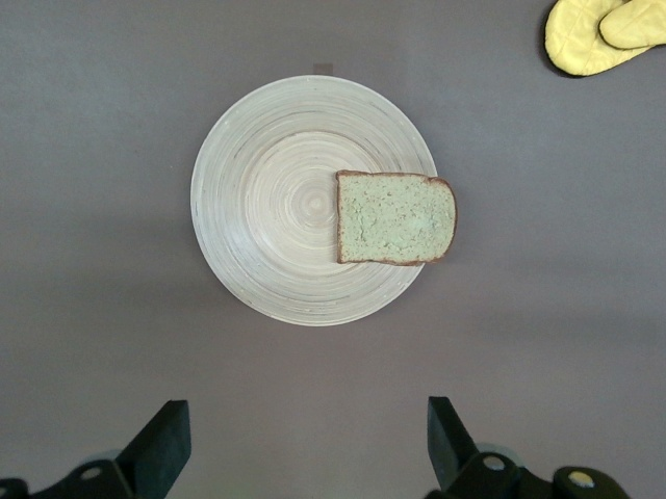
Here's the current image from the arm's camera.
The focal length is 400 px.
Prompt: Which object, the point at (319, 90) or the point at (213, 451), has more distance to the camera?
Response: point at (213, 451)

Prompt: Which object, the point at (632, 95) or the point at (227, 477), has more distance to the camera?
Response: point at (227, 477)

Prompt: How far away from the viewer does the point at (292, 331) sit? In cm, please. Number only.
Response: 56.6

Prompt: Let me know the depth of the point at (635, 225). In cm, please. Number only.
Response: 53.6

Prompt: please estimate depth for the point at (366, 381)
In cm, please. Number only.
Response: 58.2

